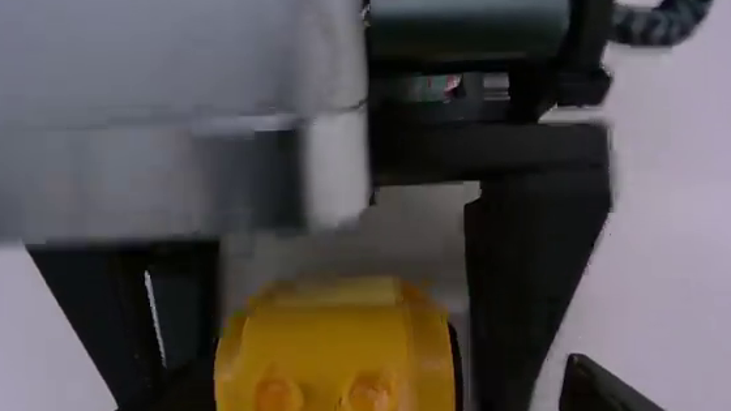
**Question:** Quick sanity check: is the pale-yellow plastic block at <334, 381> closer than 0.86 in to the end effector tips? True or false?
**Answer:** True.

